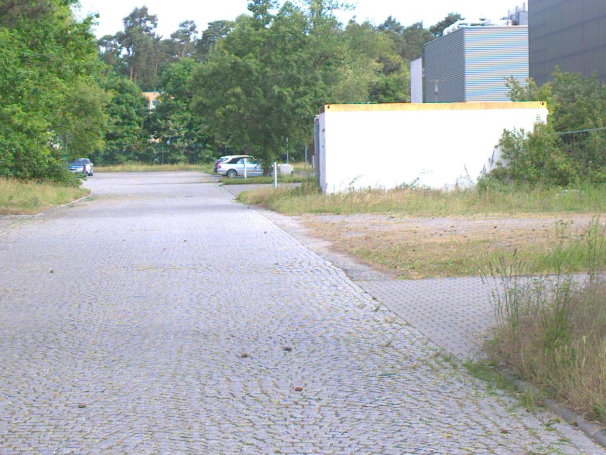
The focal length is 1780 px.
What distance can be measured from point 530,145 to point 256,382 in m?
37.1

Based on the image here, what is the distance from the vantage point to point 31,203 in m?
50.9

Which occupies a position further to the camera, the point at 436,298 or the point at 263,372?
the point at 436,298

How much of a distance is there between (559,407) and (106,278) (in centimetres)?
1216

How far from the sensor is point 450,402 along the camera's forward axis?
11375mm

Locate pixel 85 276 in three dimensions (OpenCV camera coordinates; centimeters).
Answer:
(-280, 63, 2283)

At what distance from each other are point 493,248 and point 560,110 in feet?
71.4

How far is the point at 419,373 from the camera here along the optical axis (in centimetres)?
1277

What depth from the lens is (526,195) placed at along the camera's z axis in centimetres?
4570

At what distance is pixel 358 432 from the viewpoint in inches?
399

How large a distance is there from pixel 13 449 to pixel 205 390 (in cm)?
248

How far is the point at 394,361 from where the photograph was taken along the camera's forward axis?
533 inches

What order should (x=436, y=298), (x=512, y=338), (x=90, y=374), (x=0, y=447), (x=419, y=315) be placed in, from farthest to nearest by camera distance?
(x=436, y=298)
(x=419, y=315)
(x=512, y=338)
(x=90, y=374)
(x=0, y=447)

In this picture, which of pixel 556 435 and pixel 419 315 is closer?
pixel 556 435

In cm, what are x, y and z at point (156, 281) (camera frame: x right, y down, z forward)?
(-179, 66, 2171)

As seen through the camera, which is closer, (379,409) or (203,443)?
(203,443)

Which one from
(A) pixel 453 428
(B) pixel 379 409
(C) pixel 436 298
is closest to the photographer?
(A) pixel 453 428

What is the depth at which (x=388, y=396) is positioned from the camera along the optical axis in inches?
457

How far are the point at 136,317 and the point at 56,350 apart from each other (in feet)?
9.09

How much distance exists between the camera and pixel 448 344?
1489cm

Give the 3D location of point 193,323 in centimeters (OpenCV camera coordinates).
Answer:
(-101, 87, 1630)

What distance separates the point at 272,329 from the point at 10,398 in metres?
4.72

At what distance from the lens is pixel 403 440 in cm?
999
